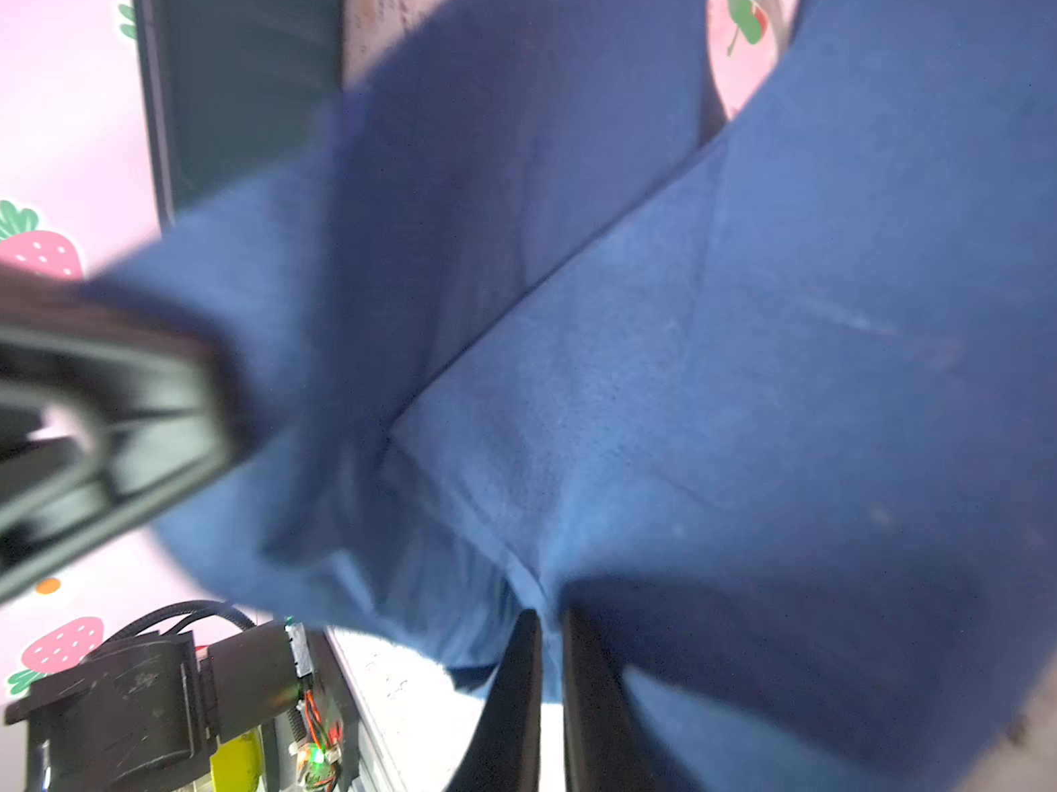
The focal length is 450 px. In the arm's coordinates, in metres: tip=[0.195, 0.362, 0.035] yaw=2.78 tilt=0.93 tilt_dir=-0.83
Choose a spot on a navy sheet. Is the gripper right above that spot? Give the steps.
Navy sheet: pixel (654, 289)
Going straight down, the gripper lands at: (545, 637)
Gap right in the image ≈ 0.030 m
Gap up in the image ≈ 0.065 m
Image right, in the arm's axes = (cos(yaw), sin(yaw)) = (cos(2.78), sin(2.78)) = (-0.935, 0.354)
Image up, in the arm's axes = (-sin(yaw), cos(yaw)) = (-0.354, -0.935)
Move = gap right × image right + gap up × image up = 0.030 × (-0.935, 0.354) + 0.065 × (-0.354, -0.935) = (-0.051, -0.050) m
New position = tip + move = (0.195, 0.362) + (-0.051, -0.050) = (0.144, 0.312) m
Length of the move = √((-0.051)² + (-0.050)²) = 0.071 m
Lined up (within 0.02 m)? 0.071 ≥ 0.02, so no
